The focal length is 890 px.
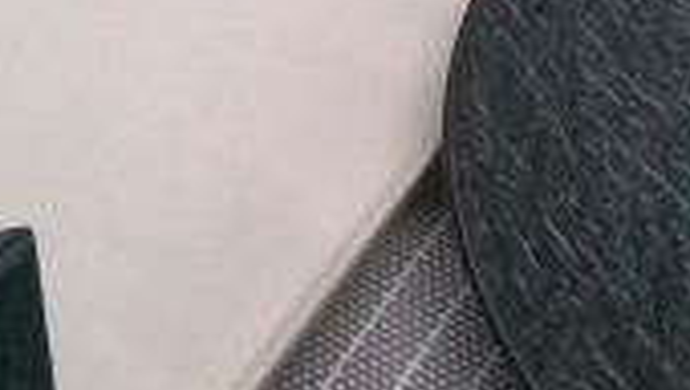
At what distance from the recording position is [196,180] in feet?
0.69

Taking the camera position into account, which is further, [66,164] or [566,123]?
[66,164]

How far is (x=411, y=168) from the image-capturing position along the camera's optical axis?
0.19 m

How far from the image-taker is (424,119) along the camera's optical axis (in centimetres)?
21.0

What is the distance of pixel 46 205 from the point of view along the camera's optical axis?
210 millimetres

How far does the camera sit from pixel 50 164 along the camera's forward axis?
216 mm

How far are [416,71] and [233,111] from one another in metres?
0.05

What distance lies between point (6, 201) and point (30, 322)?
0.14 meters

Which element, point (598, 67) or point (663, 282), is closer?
point (663, 282)

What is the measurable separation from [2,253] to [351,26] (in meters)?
0.15

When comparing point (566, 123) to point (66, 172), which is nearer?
point (566, 123)

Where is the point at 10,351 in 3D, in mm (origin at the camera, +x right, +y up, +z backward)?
(-31, -14, -83)

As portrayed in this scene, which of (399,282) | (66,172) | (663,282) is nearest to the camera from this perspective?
(663,282)

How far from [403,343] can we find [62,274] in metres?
0.08

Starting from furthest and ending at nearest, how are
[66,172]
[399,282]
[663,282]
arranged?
1. [66,172]
2. [399,282]
3. [663,282]

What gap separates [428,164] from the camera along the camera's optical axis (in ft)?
0.64

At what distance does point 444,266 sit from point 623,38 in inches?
2.58

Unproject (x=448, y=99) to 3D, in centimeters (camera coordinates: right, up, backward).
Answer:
(2.2, 2.0, -18.3)

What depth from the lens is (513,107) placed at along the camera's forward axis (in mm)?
185

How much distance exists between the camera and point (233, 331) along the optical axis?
189 mm

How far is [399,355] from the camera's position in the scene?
0.598 feet

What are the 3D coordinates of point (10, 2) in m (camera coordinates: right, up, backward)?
(-0.090, 0.052, -0.244)

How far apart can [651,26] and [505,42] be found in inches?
1.42
